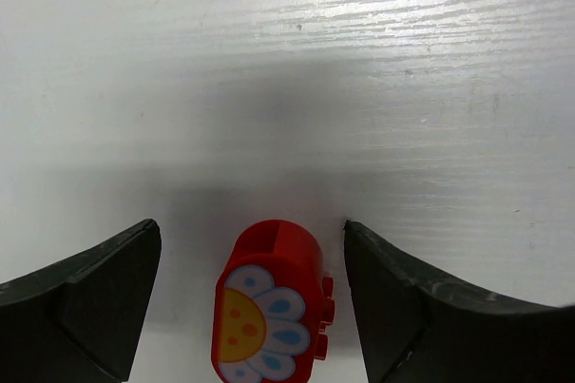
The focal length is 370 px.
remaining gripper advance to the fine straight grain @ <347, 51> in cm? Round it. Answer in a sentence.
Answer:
That'd be 4 cm.
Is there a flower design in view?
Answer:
Yes, there is one.
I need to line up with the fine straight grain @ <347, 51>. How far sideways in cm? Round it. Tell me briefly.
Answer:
About 3 cm to the right, I think.
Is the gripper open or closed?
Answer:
The gripper is open, with its two fingers apart.
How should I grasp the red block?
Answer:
Center it between the fingers and close gently on its opposite sides.
